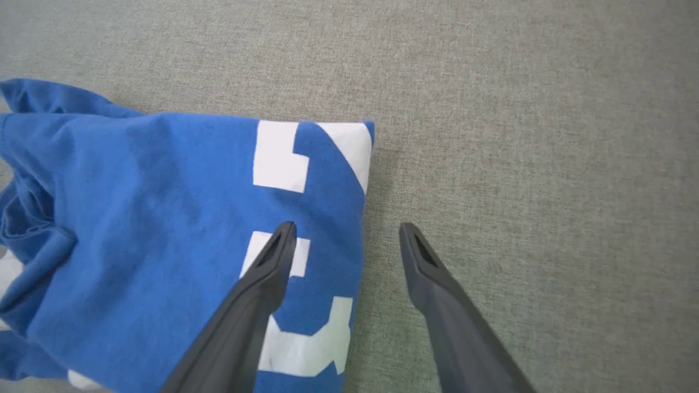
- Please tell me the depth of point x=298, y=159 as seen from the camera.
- approximately 4.6 in
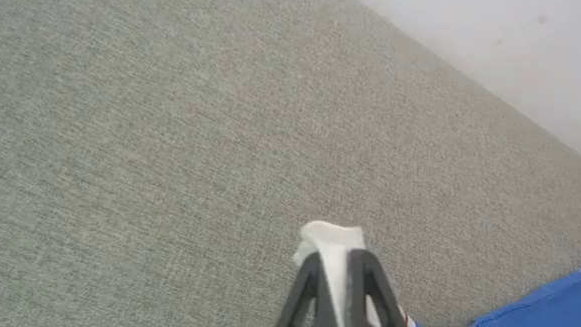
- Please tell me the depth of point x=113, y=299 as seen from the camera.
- approximately 7.6 in
